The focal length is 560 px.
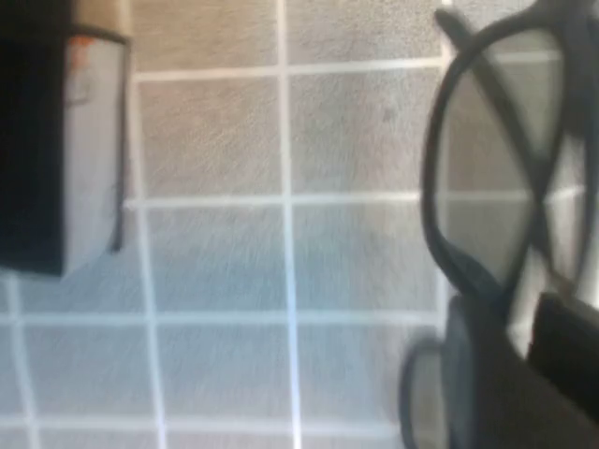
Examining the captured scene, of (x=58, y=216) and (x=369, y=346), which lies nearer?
(x=58, y=216)

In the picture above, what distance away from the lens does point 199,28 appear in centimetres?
17.4

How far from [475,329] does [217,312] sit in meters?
0.108

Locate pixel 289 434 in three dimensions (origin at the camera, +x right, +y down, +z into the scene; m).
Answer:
(-0.001, 0.070, 0.195)

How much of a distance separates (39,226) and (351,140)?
9.3 centimetres

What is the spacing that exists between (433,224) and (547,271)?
3.8 centimetres

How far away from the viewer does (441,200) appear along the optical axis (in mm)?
176

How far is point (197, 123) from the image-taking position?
179mm

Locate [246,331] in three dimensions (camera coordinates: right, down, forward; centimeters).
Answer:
(-1.5, 3.4, 19.0)

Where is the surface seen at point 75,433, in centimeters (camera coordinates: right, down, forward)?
(-7.7, 7.3, 20.3)

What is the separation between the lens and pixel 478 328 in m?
0.098

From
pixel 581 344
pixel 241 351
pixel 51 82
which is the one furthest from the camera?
pixel 241 351

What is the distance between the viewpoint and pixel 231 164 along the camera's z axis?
0.180 m

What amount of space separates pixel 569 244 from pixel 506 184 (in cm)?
2.7

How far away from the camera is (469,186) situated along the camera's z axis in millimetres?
174

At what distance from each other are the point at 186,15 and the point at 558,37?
110mm

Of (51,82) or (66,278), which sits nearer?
(51,82)

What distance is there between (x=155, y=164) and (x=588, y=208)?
0.442 feet

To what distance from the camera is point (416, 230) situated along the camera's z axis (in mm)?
178

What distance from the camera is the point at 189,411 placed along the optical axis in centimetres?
19.7

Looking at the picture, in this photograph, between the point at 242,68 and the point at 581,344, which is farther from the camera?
the point at 242,68

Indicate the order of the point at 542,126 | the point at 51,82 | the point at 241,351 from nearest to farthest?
1. the point at 51,82
2. the point at 542,126
3. the point at 241,351

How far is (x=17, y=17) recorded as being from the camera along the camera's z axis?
0.497 ft
